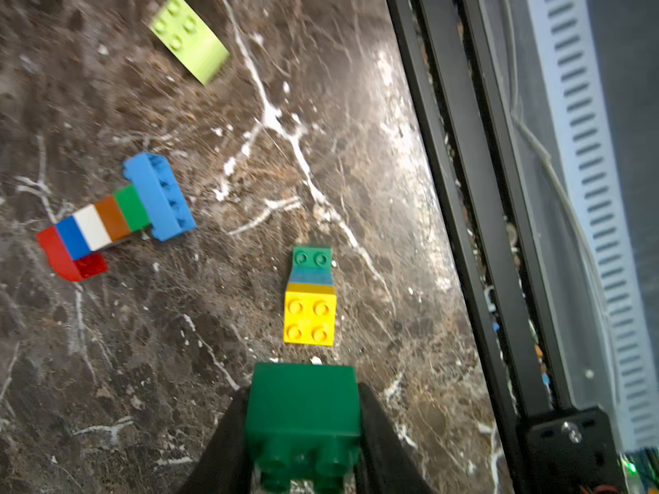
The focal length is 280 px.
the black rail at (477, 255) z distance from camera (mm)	261
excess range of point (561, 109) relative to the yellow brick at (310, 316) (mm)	59
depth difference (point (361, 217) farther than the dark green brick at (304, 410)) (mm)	167
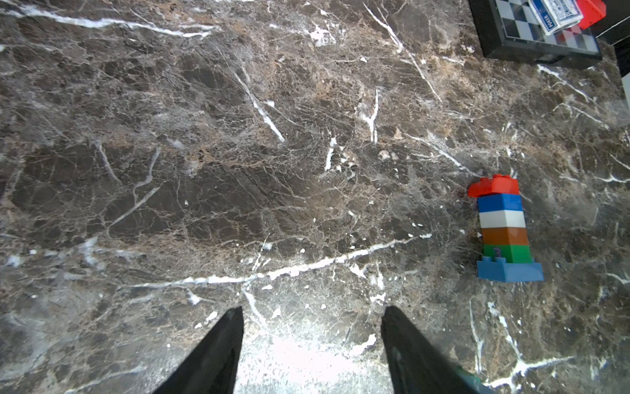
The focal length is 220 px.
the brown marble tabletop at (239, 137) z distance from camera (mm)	222
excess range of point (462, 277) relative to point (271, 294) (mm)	65
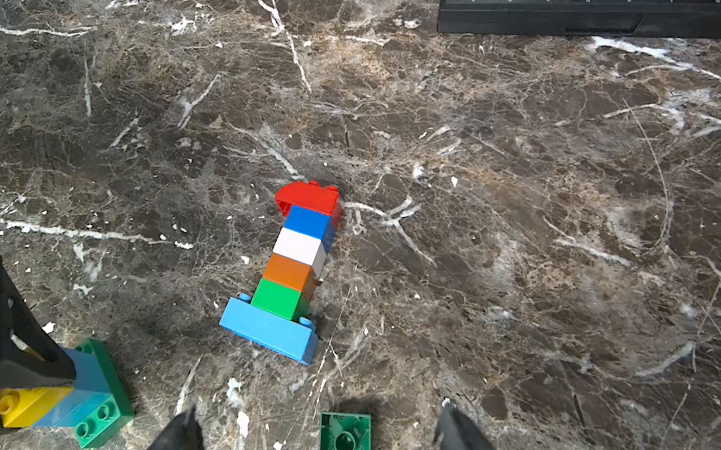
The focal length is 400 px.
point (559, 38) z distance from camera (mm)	396
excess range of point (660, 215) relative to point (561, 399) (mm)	43
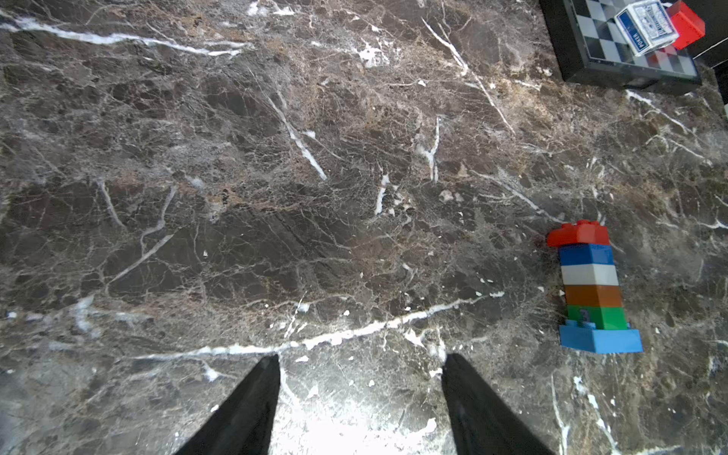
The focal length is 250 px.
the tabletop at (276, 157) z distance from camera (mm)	218
